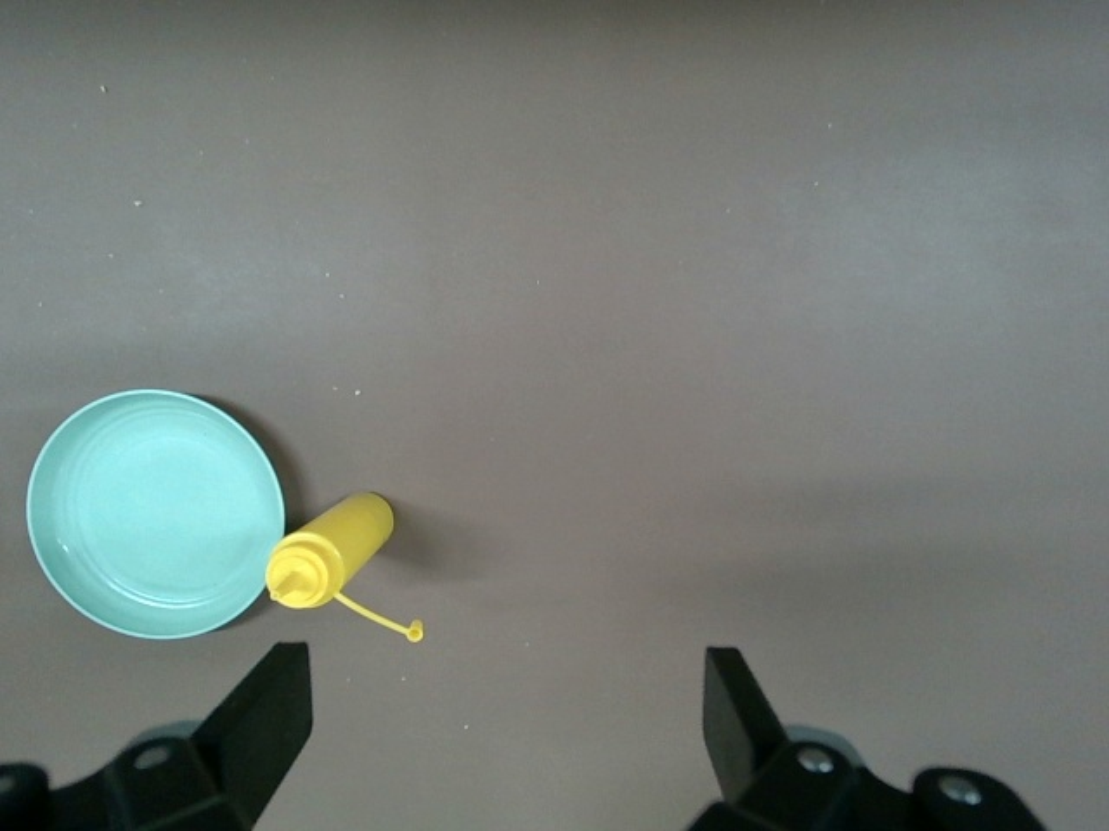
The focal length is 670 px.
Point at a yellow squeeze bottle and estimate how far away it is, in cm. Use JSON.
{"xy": [309, 570], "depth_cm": 39.4}
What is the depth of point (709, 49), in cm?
51.5
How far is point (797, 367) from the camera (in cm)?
54.0
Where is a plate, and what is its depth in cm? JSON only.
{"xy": [156, 506], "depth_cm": 53.7}
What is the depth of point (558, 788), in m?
0.571
